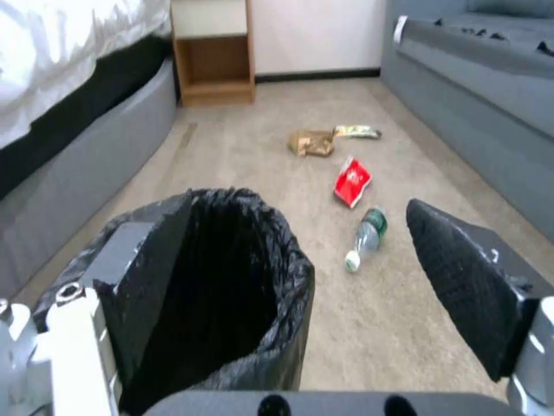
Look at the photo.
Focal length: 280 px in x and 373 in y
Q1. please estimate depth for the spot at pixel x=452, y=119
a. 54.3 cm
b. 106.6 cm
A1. b. 106.6 cm

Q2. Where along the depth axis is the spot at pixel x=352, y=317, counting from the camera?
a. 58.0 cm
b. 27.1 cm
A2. a. 58.0 cm

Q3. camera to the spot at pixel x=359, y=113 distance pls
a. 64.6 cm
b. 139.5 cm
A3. b. 139.5 cm

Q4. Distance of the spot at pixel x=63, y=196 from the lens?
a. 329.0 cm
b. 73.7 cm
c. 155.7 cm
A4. b. 73.7 cm

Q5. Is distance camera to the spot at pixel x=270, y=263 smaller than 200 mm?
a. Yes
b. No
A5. b. No

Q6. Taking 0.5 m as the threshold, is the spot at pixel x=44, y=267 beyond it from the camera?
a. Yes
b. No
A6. a. Yes

